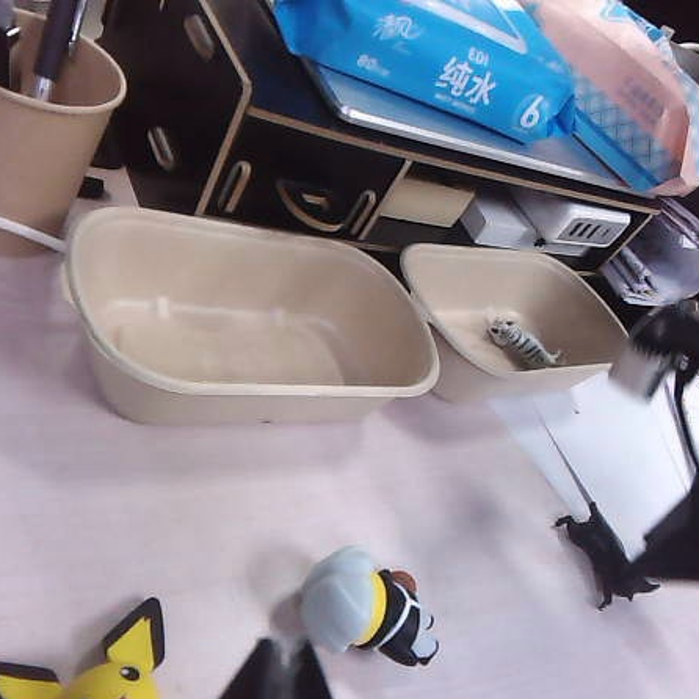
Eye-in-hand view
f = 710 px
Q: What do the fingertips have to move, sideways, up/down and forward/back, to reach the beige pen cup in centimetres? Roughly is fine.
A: 14 cm left, 2 cm up and 25 cm forward in the hand's frame.
